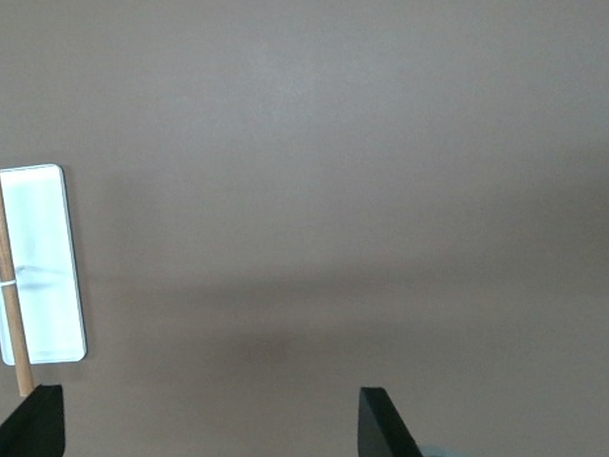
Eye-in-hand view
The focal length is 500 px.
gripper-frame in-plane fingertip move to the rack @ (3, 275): left by 23 cm, down by 3 cm
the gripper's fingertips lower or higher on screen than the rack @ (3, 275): lower
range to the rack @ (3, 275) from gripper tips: 40 cm
